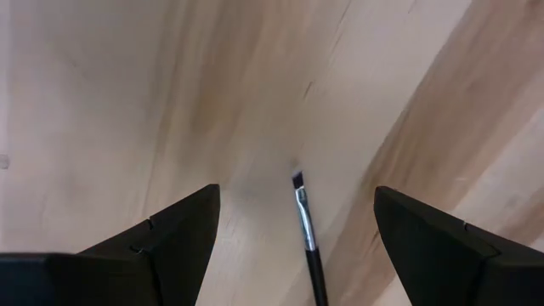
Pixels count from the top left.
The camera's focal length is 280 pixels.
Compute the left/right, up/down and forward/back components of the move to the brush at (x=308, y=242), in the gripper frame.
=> Right 0.5 centimetres, then down 2.3 centimetres, then forward 0.5 centimetres
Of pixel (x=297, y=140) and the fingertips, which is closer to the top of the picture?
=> Pixel (x=297, y=140)
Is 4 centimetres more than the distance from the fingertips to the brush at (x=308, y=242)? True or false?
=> True
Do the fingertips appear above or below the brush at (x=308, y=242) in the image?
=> Above
